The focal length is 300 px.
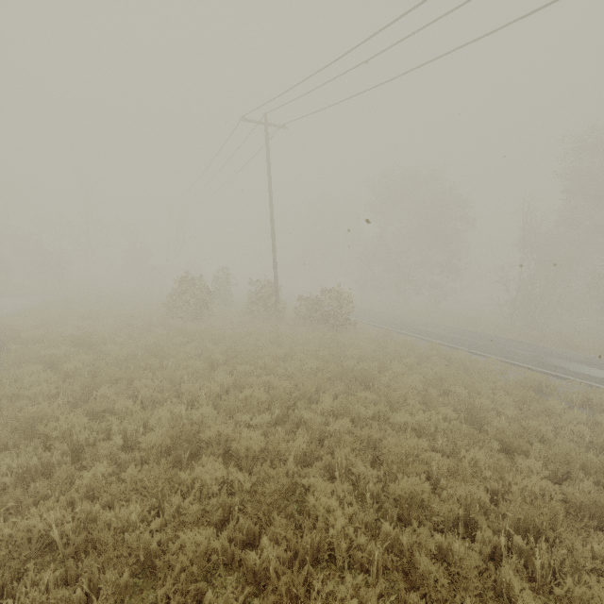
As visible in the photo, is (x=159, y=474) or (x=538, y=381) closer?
(x=159, y=474)

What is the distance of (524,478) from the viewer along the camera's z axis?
17.9ft

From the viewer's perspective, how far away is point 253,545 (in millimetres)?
4117

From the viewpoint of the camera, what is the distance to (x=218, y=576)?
12.0 feet

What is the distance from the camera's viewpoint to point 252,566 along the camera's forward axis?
3598 mm

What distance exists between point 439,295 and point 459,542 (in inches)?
1344

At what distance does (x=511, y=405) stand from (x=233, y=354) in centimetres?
920

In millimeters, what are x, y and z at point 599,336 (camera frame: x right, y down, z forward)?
(23277, 2693, 23609)

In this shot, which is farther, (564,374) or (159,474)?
(564,374)

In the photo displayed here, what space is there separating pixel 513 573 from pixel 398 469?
1915 mm

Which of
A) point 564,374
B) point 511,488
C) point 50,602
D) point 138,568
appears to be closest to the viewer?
point 50,602

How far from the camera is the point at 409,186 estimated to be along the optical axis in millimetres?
33250

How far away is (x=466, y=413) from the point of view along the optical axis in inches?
311

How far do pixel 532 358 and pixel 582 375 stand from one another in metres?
2.27

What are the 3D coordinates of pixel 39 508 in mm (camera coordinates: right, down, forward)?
(-3559, 2793, 4090)

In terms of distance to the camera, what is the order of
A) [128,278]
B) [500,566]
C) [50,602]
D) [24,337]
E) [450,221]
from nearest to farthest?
[50,602]
[500,566]
[24,337]
[450,221]
[128,278]

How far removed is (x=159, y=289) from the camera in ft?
101

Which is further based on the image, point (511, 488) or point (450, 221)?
point (450, 221)

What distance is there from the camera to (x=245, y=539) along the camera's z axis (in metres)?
4.08

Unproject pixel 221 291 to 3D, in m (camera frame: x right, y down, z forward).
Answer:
(-5.99, -0.81, 22.41)
